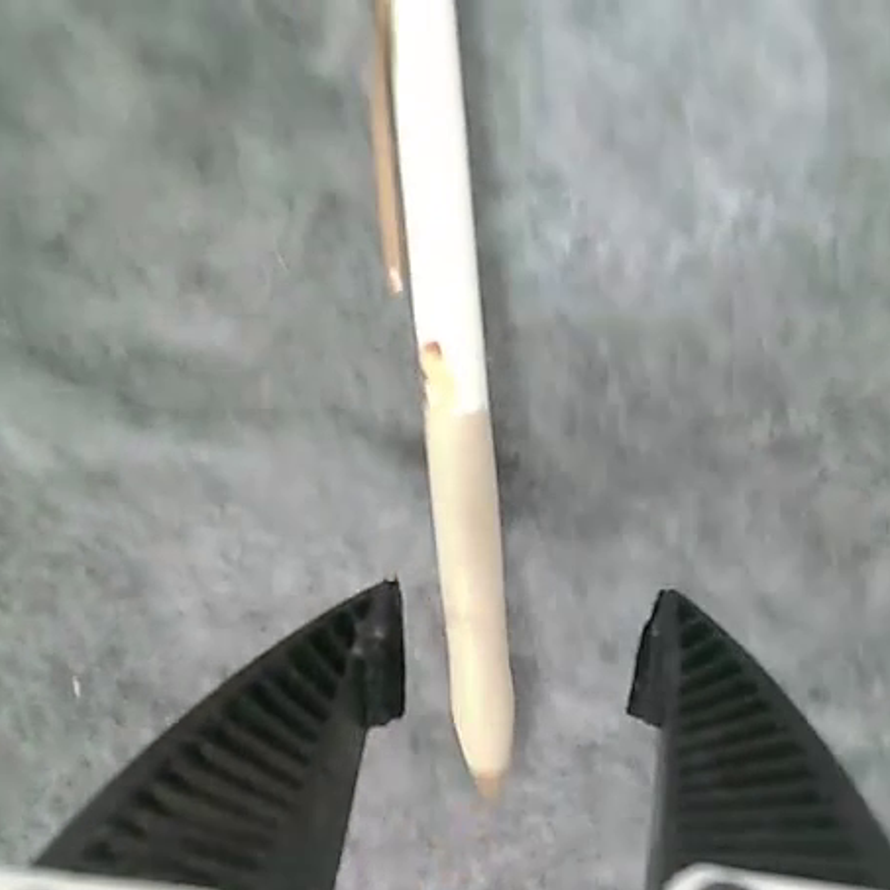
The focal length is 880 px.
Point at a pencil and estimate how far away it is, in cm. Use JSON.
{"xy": [429, 109], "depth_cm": 13.6}
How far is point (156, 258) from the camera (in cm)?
14.9
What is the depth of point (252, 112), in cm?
14.3
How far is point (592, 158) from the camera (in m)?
0.141
